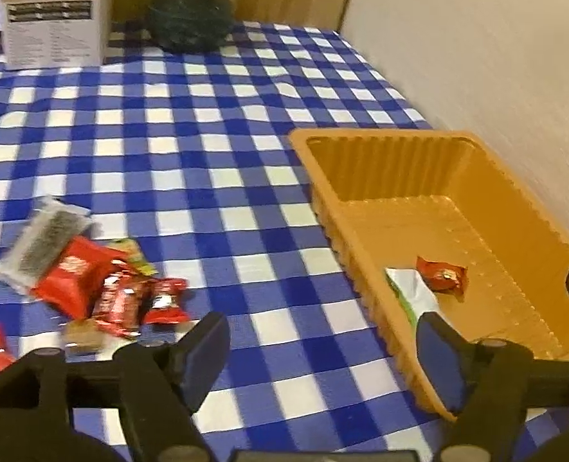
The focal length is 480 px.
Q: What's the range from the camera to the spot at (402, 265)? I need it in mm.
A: 402 millimetres
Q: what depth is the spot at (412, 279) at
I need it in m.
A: 0.361 metres
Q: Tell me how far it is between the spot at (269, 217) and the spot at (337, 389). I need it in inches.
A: 6.6 inches
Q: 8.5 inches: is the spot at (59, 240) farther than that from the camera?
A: yes
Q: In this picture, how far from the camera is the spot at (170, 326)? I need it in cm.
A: 31.8 centimetres
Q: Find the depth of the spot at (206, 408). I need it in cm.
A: 27.9 centimetres
